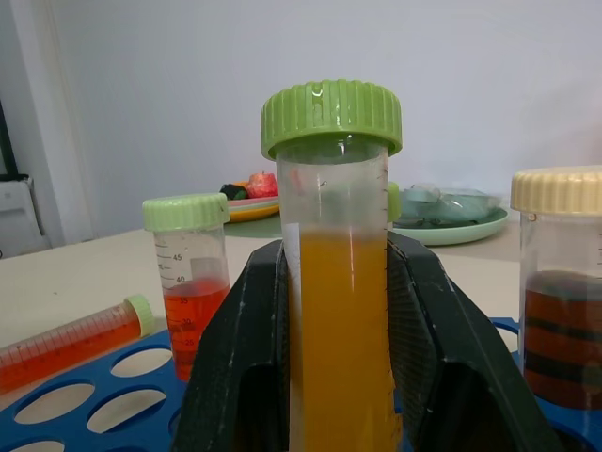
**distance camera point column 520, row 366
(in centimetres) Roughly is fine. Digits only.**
14

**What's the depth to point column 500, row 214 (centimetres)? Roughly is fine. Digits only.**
50

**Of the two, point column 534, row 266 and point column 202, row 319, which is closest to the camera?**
point column 534, row 266

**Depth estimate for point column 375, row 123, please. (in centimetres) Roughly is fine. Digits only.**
8

